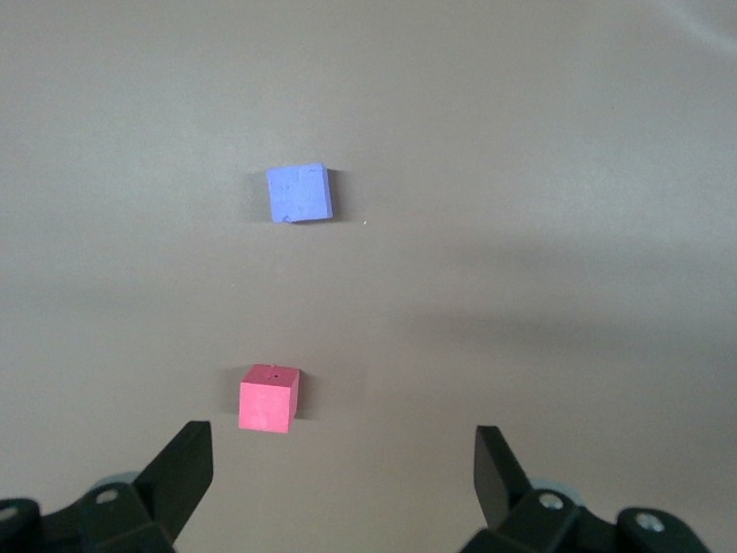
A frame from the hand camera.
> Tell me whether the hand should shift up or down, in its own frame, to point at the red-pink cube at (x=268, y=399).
The gripper should go down.
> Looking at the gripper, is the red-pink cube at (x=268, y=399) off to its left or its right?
Left, I think.
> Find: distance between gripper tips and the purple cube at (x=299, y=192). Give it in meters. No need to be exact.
My estimate: 0.37 meters.
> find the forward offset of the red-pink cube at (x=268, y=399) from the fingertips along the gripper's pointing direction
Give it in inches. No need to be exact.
14 inches ahead.
